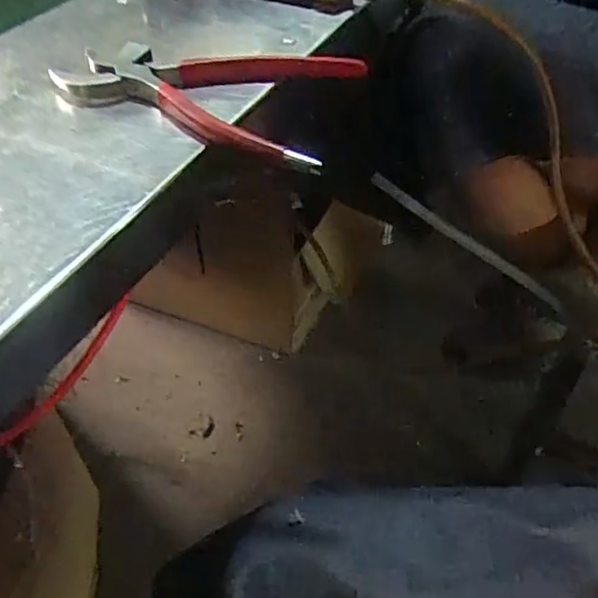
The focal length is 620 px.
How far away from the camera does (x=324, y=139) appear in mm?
621

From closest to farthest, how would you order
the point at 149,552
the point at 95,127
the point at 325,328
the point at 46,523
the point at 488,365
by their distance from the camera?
the point at 95,127, the point at 46,523, the point at 488,365, the point at 149,552, the point at 325,328

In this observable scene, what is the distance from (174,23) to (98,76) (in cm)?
12.9

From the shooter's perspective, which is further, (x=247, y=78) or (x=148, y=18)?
(x=148, y=18)

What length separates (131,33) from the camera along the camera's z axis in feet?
1.547

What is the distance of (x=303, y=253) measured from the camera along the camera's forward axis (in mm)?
1017

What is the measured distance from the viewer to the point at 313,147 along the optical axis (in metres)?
0.639

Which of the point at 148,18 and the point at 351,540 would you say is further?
the point at 148,18

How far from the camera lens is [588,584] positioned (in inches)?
14.11

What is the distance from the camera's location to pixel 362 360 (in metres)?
1.166

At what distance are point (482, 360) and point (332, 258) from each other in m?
0.261

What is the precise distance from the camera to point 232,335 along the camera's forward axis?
1.228 metres

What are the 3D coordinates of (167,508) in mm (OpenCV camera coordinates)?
(-209, 334, 990)

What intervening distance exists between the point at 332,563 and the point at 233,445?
66.3 centimetres

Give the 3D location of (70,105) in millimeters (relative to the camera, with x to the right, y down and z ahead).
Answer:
(-139, -118, 380)

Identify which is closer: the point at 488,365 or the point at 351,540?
the point at 351,540

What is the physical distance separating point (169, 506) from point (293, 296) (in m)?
0.407

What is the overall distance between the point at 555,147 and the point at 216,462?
735 mm

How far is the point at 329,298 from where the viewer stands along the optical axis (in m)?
1.075

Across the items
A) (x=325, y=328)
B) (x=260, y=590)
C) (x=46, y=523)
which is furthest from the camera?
(x=325, y=328)

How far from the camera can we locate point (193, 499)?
3.293 ft

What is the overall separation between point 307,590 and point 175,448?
0.659 metres

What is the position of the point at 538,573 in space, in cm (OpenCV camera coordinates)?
(14.3, 16.4, 37.0)
